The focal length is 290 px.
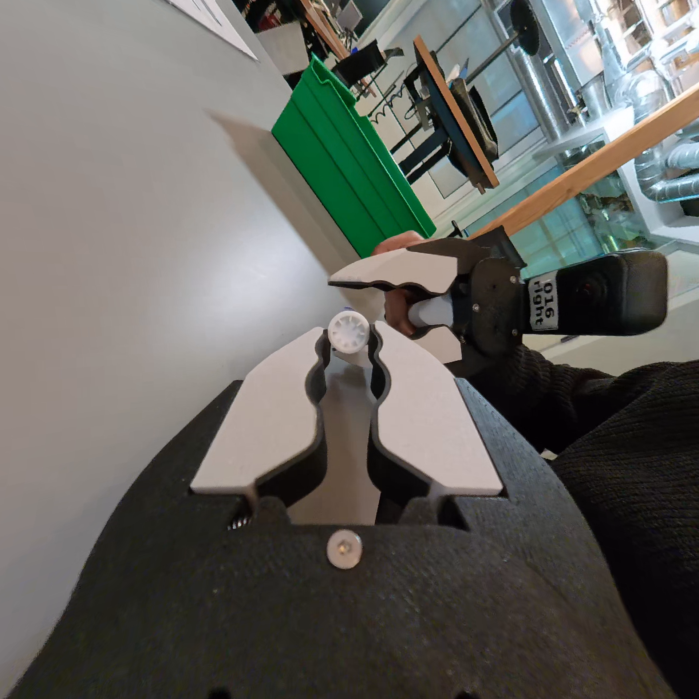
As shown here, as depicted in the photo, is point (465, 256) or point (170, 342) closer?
point (170, 342)

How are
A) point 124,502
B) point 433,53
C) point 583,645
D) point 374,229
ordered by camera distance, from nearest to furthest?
point 583,645 → point 124,502 → point 374,229 → point 433,53

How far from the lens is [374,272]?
0.186 meters

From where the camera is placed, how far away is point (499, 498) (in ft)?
0.203

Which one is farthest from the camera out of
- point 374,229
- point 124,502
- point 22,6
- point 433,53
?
point 433,53

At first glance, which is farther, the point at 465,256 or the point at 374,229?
the point at 374,229

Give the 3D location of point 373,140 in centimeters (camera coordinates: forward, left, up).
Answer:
(55.4, -4.6, 39.5)

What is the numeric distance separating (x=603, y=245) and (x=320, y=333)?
6575mm

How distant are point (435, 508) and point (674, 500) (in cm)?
26.6

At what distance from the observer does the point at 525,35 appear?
92.19 inches

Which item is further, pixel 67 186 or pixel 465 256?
pixel 465 256

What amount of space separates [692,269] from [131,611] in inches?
169.39

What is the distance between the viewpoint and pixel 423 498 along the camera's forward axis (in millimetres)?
61

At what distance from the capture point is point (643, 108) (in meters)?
2.835

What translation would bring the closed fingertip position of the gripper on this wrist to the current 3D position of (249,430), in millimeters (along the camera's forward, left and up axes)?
(-68, 25, -30)

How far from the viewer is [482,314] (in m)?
0.212

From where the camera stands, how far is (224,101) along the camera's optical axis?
34.8 centimetres

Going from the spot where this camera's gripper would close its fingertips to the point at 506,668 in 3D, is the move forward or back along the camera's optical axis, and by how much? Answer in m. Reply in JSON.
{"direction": "back", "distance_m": 0.106}

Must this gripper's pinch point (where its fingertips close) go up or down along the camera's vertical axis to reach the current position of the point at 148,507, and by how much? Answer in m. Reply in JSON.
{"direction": "down", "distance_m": 0.041}

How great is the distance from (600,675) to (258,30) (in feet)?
12.194

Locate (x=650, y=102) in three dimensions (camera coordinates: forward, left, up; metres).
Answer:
(2.791, -2.860, 2.354)

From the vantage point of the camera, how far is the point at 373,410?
0.284 meters

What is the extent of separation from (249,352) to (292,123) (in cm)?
37.2

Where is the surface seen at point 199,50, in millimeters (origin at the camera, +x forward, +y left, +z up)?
(360, 184, 367)

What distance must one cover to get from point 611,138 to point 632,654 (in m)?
4.791

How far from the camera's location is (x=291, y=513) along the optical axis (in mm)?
167

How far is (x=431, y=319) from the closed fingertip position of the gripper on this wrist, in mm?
116
